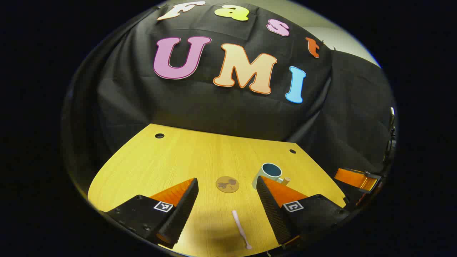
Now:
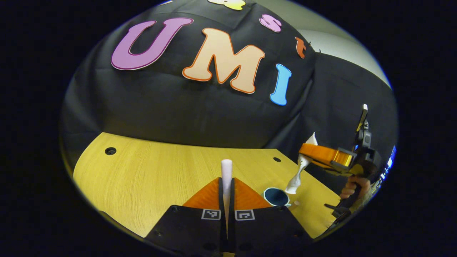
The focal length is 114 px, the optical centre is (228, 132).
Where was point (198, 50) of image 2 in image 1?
[221, 64]
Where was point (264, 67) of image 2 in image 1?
[277, 71]
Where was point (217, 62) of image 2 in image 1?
[237, 71]
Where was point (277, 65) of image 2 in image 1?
[290, 67]
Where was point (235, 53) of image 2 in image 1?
[250, 62]
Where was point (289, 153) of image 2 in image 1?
[311, 146]
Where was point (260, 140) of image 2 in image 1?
[280, 133]
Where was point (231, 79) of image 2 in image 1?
[250, 84]
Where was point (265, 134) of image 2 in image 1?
[284, 128]
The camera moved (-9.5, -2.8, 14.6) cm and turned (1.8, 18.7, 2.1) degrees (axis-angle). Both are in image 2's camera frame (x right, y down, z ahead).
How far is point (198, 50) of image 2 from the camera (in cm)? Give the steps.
Same point in image 1: (221, 64)
Lens distortion: too large to triangulate
Depth ≈ 31.7 cm
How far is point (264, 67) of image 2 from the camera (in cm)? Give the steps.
Same point in image 1: (277, 71)
Lens distortion: too large to triangulate
Depth ≈ 47.4 cm
